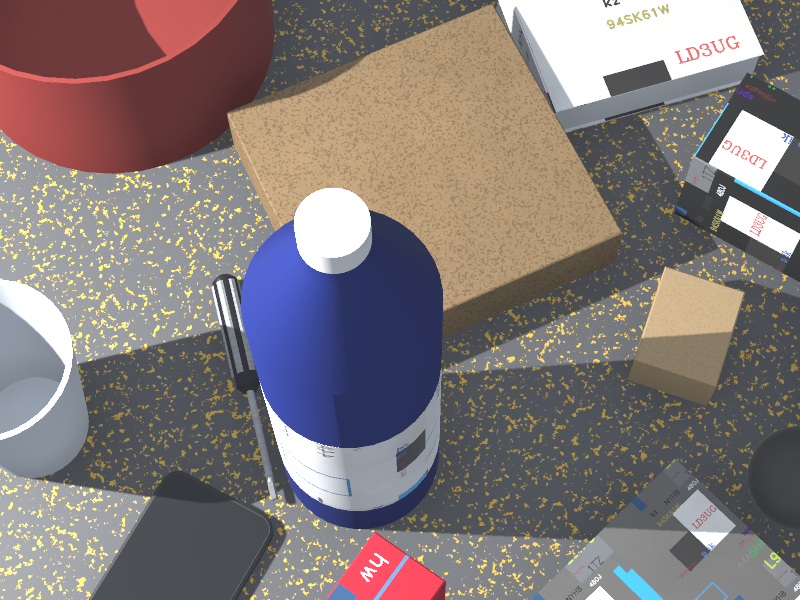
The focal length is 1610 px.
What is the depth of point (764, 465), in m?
0.861
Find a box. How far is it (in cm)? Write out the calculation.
Location: (686, 336)
Edges: (668, 392), (705, 279)
Size in the image = √((705 - 668)² + (392 - 279)²) = 119 px
Actual size ≈ 6.7 cm
Distance = focal length × actual size / size in the image = 1610 × 6.7 / 119 = 90.6 cm
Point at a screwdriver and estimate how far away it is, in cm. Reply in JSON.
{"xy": [240, 357], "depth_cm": 92.0}
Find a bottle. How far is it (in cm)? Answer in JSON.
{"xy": [349, 357], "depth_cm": 66.9}
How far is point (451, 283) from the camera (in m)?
0.905
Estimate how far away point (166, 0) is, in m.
1.024
